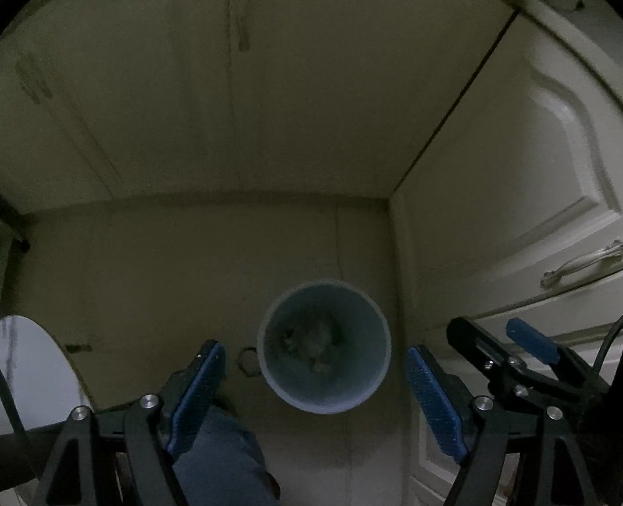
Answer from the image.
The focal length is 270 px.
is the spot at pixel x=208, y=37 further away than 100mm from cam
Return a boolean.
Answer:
True
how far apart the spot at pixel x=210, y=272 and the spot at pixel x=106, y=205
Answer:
About 268mm
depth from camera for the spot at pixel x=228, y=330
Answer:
About 413mm
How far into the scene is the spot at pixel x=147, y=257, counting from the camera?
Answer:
About 422mm
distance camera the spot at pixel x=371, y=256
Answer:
About 490mm
